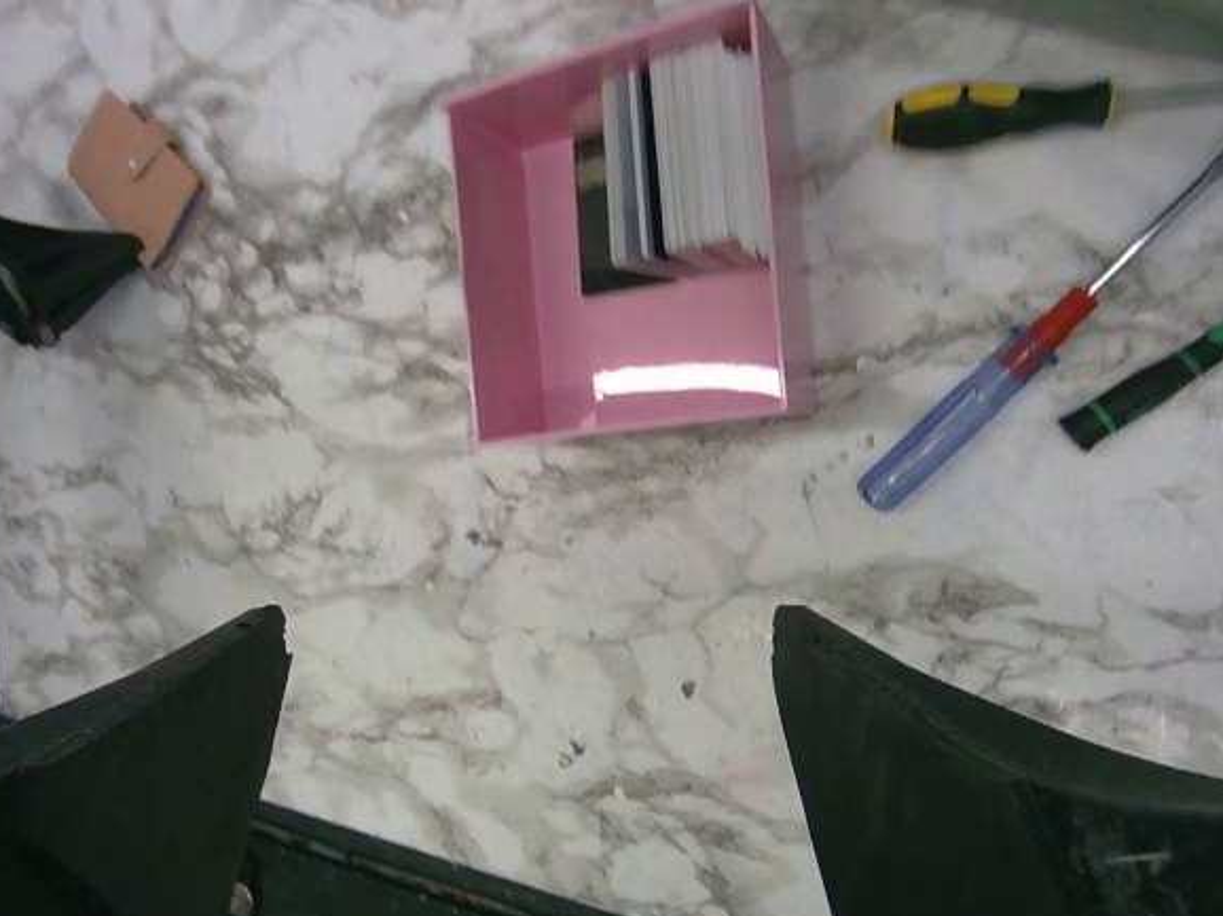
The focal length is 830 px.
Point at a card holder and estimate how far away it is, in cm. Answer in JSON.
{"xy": [125, 163], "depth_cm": 58.0}
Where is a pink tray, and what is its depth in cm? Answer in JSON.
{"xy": [709, 347], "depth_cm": 41.6}
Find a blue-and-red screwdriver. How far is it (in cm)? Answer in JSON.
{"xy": [972, 402], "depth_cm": 35.7}
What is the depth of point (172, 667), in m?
0.11
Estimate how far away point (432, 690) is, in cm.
52.1
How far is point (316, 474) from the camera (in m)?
0.55
